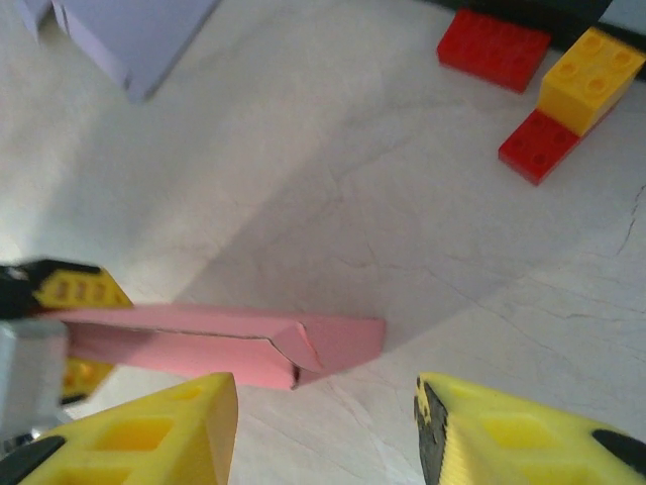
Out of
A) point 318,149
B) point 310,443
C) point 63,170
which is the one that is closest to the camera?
point 310,443

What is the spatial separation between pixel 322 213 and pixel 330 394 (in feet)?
0.450

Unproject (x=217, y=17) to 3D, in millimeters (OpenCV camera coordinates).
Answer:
(-99, -222, 386)

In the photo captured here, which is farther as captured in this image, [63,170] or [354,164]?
[63,170]

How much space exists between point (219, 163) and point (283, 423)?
0.229 m

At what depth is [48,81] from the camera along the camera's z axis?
1.600 feet

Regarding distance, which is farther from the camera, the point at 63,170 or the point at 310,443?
the point at 63,170

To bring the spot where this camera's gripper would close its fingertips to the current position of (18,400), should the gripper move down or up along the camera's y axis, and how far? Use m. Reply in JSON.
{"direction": "down", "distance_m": 0.022}

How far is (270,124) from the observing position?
0.345 meters

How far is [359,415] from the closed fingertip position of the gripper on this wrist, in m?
0.212

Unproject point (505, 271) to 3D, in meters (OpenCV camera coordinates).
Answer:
(0.121, 0.018, 0.256)

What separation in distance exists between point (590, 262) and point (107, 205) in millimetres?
430

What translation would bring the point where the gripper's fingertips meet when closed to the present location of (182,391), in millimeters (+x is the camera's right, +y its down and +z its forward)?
(-30, -5, -11)

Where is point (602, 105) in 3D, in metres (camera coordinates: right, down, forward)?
(0.144, -0.070, 0.199)

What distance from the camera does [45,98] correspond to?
48.6cm

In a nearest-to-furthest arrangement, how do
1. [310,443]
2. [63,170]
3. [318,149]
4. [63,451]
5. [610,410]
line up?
[63,451] < [610,410] < [310,443] < [318,149] < [63,170]

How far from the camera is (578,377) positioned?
23.3cm

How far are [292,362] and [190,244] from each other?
23.7 centimetres

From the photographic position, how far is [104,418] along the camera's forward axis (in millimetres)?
70

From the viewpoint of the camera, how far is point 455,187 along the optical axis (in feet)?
0.903

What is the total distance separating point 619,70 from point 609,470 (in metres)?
0.212

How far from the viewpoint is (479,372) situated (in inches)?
10.05

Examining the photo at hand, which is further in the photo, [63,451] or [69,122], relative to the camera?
[69,122]

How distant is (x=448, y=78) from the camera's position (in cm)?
28.6

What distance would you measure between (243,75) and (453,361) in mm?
299

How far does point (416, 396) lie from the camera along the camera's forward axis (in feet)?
0.882

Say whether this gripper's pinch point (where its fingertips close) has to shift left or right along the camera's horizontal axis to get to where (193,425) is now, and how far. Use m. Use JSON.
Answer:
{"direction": "left", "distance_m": 0.023}
